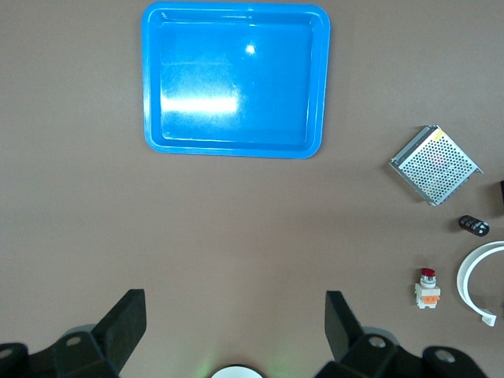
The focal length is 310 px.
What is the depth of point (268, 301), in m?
0.667
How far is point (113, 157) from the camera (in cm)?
61.6
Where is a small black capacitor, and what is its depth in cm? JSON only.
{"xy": [478, 227], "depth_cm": 56.7}
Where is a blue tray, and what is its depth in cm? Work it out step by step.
Location: (235, 72)
Opposite edges: (143, 77), (325, 82)
Apparent size = sqrt((325 - 143)^2 + (82 - 77)^2) = 182 px
Real size: about 33.1 cm
Distance = focal length * real size / apparent size = 310 * 33.1 / 182 = 56.4 cm
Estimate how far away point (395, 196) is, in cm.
60.9
